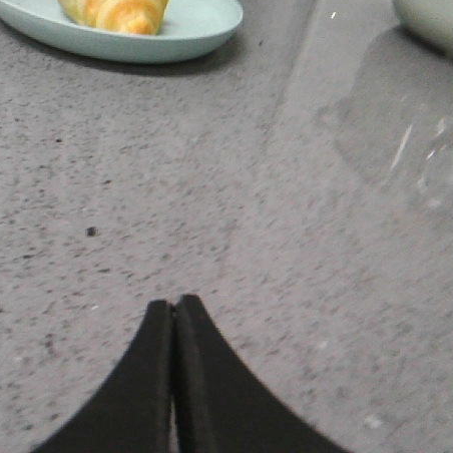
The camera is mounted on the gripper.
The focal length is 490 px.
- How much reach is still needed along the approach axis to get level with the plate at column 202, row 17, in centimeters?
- 35.5 cm
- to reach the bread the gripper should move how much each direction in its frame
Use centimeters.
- left 3.1 cm, up 8.0 cm, forward 26.6 cm
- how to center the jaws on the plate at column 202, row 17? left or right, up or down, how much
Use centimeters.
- right 2.8 cm, up 7.1 cm
